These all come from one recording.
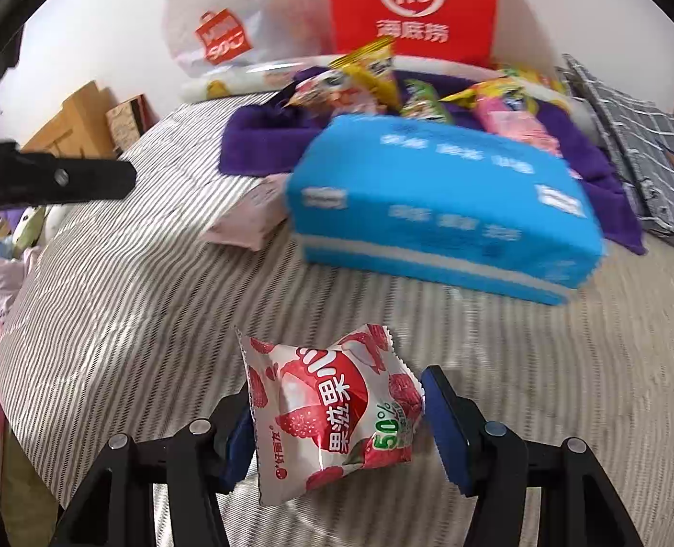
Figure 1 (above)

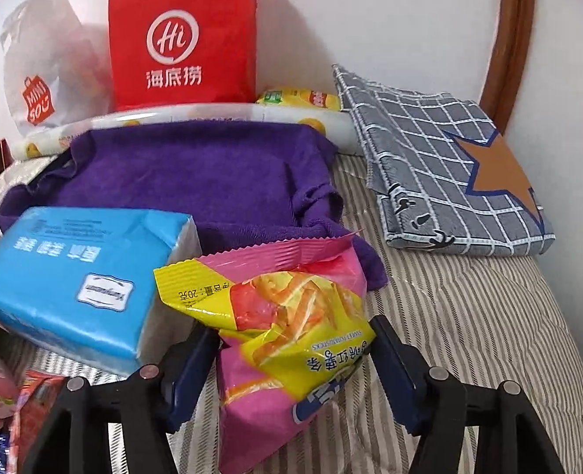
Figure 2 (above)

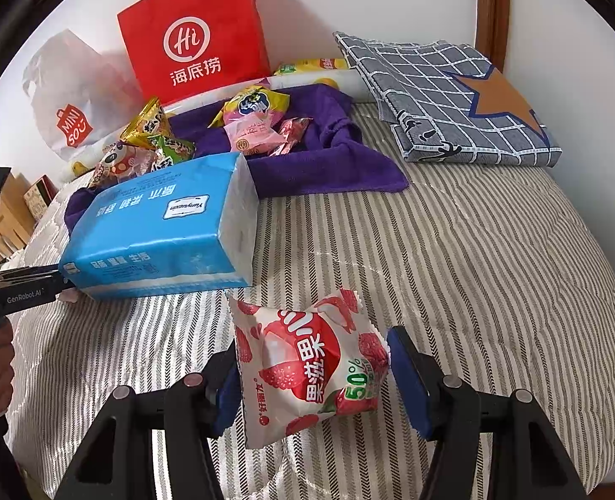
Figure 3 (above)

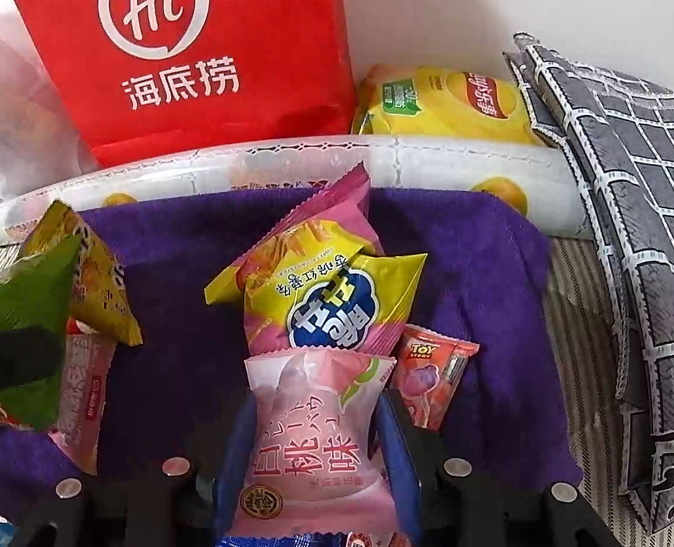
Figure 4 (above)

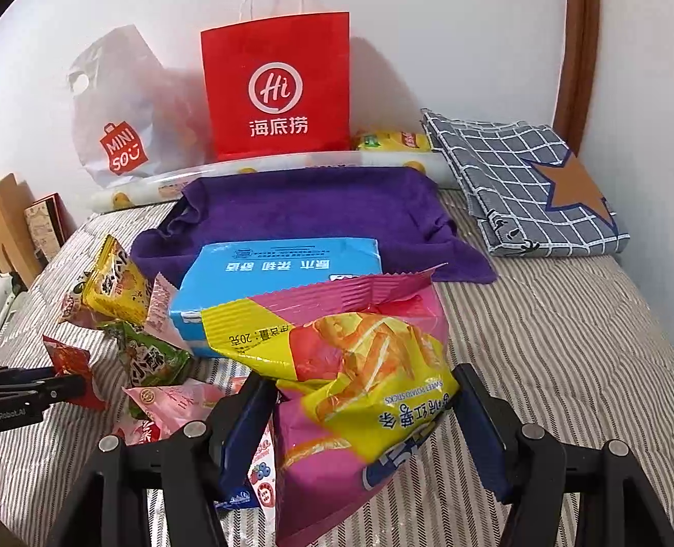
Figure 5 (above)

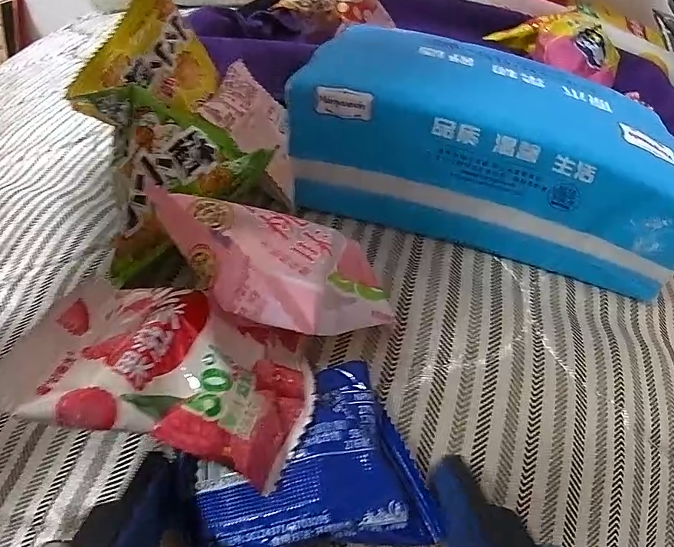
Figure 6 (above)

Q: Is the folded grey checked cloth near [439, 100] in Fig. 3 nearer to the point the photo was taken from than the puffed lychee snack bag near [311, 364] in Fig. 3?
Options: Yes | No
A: No
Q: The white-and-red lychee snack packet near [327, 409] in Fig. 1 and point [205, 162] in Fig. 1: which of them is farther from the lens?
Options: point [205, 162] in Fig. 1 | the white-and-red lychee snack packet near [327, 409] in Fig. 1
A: point [205, 162] in Fig. 1
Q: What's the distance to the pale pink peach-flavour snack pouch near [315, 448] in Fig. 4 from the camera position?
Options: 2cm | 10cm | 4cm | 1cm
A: 10cm
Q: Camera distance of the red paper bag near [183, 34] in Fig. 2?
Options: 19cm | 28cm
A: 28cm
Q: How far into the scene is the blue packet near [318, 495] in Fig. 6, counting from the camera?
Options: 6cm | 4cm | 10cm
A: 10cm
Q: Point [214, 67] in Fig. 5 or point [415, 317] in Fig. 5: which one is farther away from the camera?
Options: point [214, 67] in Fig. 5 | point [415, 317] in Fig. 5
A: point [214, 67] in Fig. 5
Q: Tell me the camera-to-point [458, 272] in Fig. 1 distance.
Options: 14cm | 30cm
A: 14cm
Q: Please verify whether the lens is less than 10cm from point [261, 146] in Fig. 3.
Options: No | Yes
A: No
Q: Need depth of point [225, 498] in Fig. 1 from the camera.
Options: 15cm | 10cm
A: 10cm
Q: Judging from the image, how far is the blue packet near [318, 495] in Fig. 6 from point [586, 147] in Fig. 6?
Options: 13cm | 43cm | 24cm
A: 13cm
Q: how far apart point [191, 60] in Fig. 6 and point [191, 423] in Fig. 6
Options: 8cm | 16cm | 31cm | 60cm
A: 16cm
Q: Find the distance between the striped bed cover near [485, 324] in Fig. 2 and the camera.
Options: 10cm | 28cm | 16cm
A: 16cm
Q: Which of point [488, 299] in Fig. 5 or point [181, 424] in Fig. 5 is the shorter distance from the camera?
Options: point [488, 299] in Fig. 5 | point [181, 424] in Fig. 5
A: point [181, 424] in Fig. 5
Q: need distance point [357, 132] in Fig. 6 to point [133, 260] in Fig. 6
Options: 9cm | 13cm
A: 9cm
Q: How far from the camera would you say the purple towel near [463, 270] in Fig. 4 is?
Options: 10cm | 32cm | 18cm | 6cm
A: 18cm
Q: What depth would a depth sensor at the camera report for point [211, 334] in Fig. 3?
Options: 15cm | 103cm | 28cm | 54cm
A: 15cm
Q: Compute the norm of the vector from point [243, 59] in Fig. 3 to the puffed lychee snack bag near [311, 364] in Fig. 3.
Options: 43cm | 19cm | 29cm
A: 43cm
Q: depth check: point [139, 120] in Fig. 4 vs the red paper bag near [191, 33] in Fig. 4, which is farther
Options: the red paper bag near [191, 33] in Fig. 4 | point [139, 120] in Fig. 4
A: point [139, 120] in Fig. 4
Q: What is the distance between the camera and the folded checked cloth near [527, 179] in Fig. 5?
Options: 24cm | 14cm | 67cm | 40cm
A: 40cm
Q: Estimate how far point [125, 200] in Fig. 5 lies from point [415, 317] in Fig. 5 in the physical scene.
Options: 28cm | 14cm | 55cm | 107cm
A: 55cm
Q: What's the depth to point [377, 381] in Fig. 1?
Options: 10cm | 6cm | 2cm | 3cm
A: 10cm
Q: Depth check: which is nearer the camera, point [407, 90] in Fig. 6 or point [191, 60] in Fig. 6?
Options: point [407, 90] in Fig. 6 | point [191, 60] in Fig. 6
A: point [407, 90] in Fig. 6
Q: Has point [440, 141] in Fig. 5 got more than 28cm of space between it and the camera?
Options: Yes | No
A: Yes
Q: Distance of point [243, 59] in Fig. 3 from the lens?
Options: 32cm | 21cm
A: 32cm
